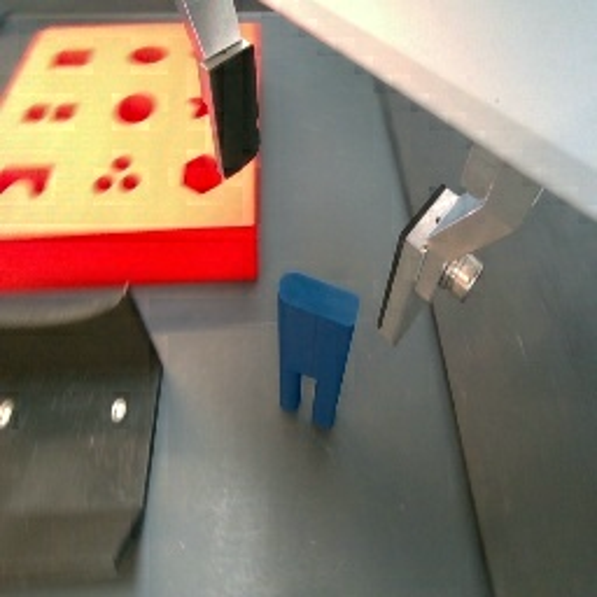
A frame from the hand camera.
In the comparison between the surface at (138, 87) and the surface at (388, 451), the closer to the camera is the surface at (388, 451).
The surface at (507, 64) lies at a distance from the surface at (138, 87) of about 35.1 cm.
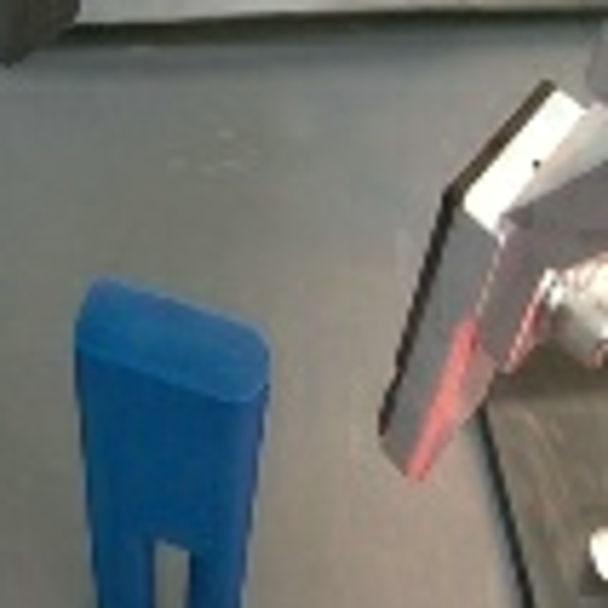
In the comparison between the surface at (301, 450) and the surface at (260, 381), the closer to the camera is the surface at (260, 381).
The surface at (301, 450) lies at a distance from the surface at (260, 381) of about 11.7 cm.
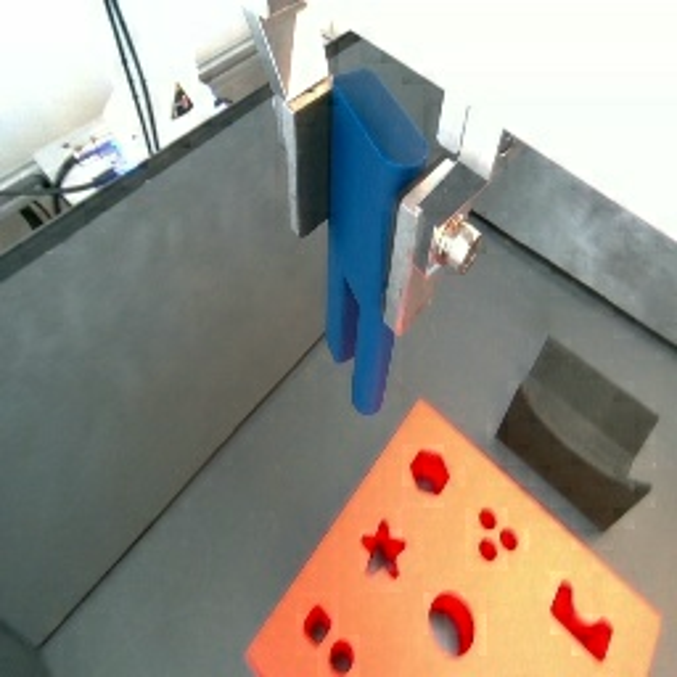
In the comparison between the surface at (236, 392) and the surface at (88, 212), the closer to the camera is the surface at (88, 212).
The surface at (88, 212) lies at a distance from the surface at (670, 456) of about 61.4 cm.
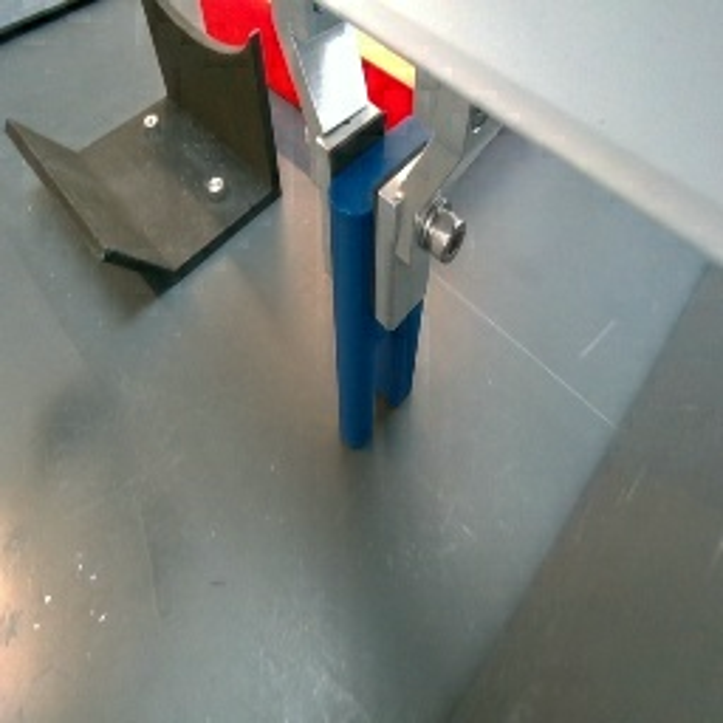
In the comparison between the surface at (673, 532) and the surface at (266, 515), the closer to the camera is the surface at (673, 532).
The surface at (266, 515) lies at a distance from the surface at (357, 382) of about 5.9 cm.
